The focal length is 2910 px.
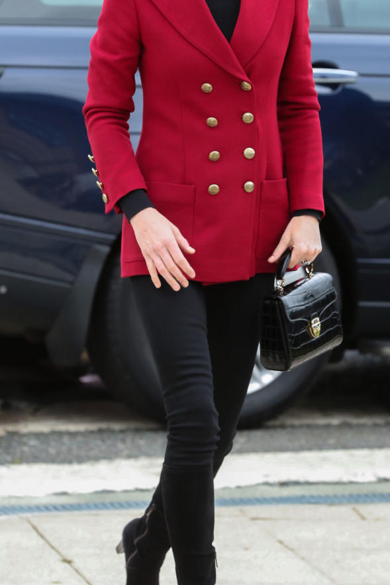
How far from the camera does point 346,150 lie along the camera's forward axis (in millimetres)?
9376

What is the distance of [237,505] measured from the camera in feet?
26.8

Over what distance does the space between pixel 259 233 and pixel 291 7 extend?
1.57ft

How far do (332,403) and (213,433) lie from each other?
5205mm

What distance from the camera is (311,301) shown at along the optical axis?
19.7 feet

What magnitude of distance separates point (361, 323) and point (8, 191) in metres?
1.34

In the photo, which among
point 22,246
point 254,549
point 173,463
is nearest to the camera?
point 173,463

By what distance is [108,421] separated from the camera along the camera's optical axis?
10.1 m

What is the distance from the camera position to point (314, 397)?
11.1 metres

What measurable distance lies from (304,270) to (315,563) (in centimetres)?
129

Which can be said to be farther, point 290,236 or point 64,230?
point 64,230

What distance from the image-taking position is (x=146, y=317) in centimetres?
586

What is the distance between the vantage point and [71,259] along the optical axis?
921cm

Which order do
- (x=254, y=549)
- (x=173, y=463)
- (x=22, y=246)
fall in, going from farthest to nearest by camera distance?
(x=22, y=246)
(x=254, y=549)
(x=173, y=463)

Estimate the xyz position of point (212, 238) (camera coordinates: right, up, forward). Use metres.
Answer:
(0.03, 0.11, 5.82)

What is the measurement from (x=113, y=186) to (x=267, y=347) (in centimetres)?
48

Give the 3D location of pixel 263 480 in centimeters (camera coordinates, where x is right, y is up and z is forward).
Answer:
(20, -56, 867)

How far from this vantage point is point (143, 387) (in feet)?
31.2

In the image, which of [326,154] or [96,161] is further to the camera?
[326,154]

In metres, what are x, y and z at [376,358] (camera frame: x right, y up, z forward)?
(0.80, -0.29, 12.79)

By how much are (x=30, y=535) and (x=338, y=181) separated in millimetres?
2316

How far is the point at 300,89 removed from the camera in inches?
242

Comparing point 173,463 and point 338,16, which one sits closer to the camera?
point 173,463
